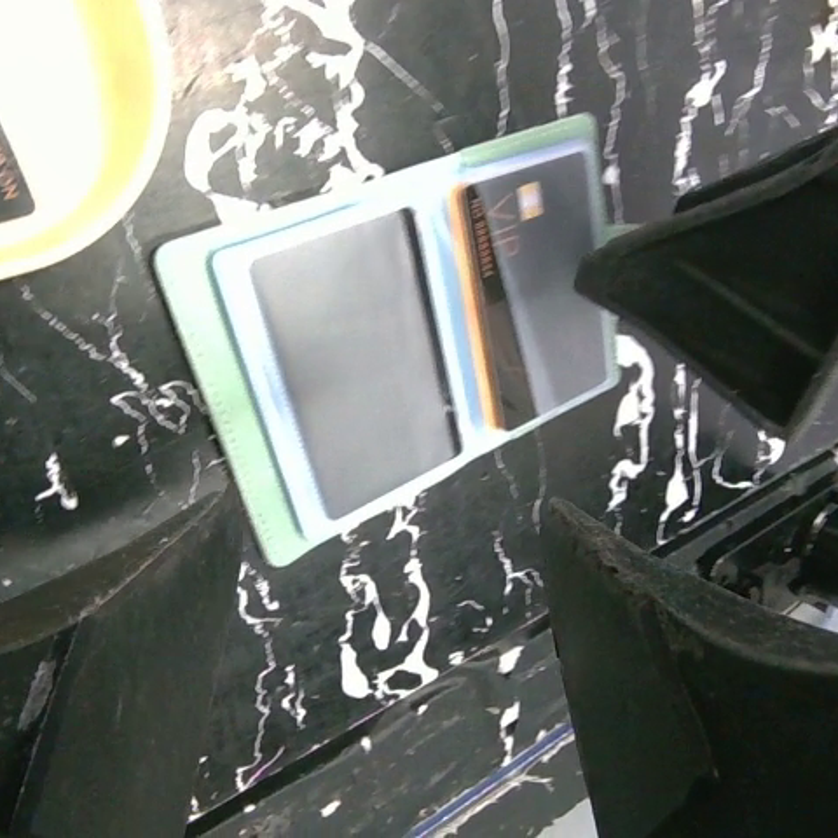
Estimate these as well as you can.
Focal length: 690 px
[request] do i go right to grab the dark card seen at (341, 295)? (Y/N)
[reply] N
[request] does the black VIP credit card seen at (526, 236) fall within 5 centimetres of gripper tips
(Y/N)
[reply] N
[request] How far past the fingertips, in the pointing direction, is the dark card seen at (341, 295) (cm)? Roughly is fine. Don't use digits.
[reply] seven centimetres
